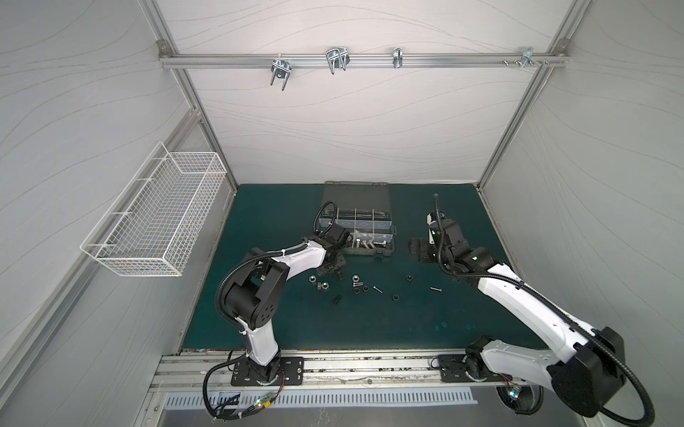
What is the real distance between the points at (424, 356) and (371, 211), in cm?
54.9
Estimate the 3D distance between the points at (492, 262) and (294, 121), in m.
0.828
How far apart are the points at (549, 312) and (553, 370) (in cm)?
10.8
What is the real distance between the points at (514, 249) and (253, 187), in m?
1.182
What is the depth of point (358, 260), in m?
1.014
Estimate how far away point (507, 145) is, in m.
1.084
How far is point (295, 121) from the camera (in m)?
1.010
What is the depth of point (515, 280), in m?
0.511
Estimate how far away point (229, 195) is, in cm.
124.9
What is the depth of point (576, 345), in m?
0.409
